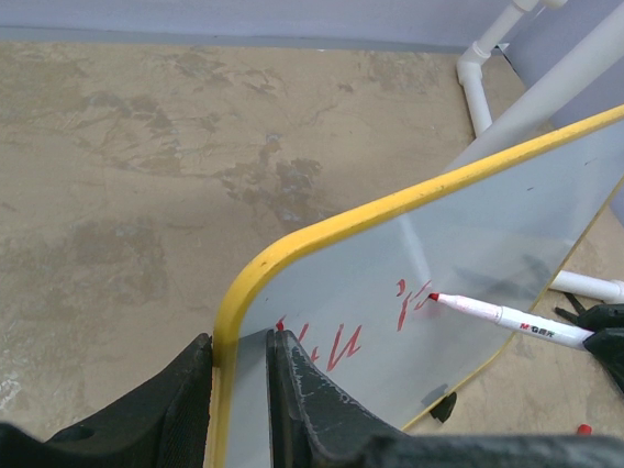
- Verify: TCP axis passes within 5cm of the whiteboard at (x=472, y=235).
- nope
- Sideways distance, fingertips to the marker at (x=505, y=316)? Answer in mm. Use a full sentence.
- The off-center distance of the marker at (x=505, y=316) from the gripper centerline is 119mm right.
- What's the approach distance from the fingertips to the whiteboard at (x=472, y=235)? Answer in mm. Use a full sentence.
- To be level with the whiteboard at (x=472, y=235), the gripper must still advance 71mm.
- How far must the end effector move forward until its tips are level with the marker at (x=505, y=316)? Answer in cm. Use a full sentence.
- Looking down the gripper's axis, the fingertips are behind the marker at (x=505, y=316) by 5cm.
